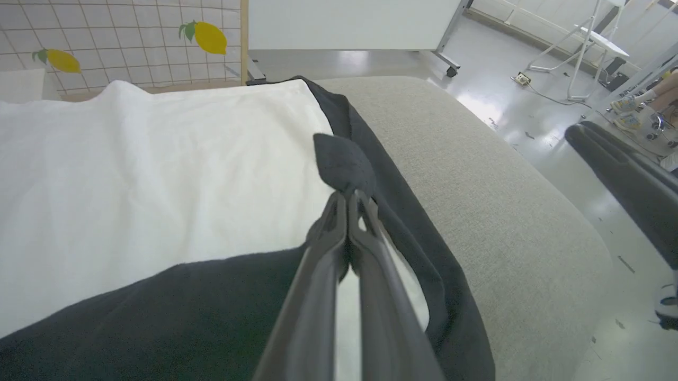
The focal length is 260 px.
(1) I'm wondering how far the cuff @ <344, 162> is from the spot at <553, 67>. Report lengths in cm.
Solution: 313.2 cm
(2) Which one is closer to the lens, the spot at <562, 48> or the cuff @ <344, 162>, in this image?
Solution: The cuff @ <344, 162>
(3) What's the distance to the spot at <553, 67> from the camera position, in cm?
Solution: 231.2 cm
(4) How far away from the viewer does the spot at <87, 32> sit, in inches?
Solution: 22.4 in
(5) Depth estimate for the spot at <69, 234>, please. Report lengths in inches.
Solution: 6.9 in
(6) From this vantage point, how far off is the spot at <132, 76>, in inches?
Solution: 27.1 in
